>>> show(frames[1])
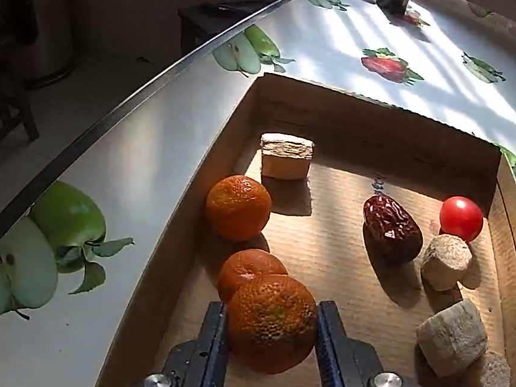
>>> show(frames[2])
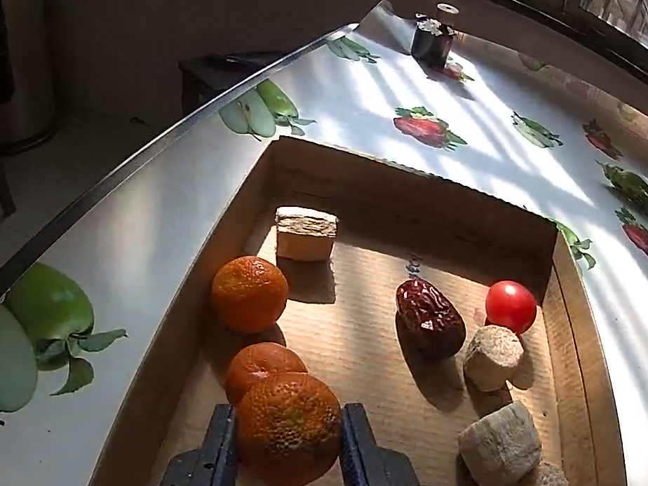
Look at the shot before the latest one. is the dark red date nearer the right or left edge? right
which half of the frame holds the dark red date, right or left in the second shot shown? right
